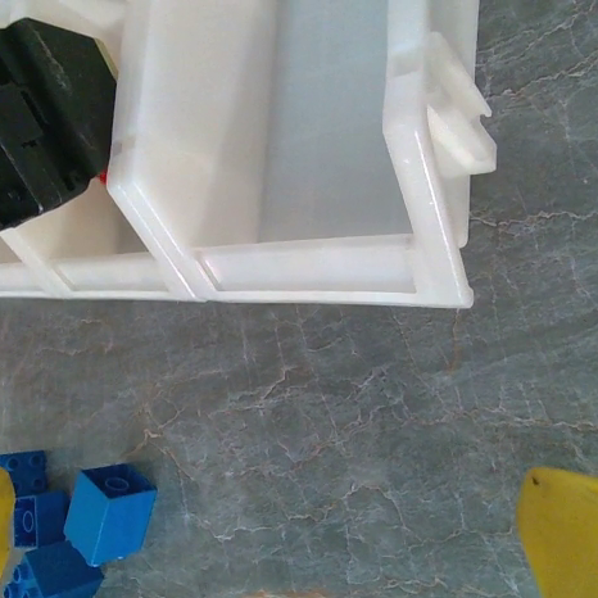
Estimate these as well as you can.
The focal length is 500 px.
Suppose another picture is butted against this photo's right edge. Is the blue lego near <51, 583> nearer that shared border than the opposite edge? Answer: no
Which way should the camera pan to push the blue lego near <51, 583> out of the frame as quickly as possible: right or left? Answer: right
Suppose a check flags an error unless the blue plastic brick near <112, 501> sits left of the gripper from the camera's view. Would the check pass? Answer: yes
